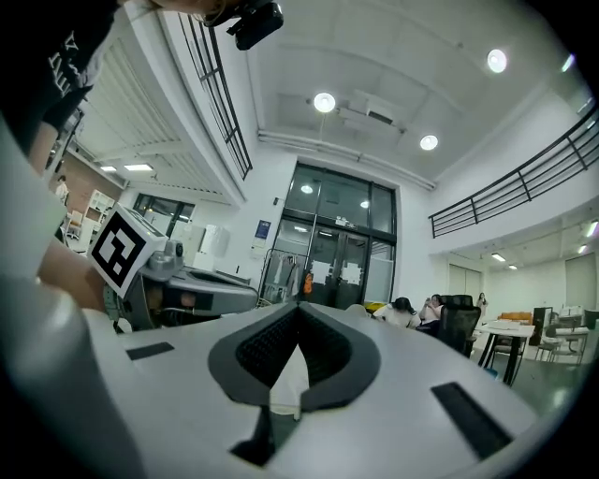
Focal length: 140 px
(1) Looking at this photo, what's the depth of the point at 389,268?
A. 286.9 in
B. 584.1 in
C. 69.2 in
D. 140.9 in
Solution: D
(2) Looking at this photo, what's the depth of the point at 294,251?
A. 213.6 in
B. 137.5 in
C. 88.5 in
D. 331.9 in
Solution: B
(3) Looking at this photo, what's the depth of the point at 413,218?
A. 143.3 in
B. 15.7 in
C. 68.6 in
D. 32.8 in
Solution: A
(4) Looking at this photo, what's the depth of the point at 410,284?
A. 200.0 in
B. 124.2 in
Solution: B
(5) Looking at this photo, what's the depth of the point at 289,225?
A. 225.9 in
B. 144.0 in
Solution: B
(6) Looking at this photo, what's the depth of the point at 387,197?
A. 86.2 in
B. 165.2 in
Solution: B
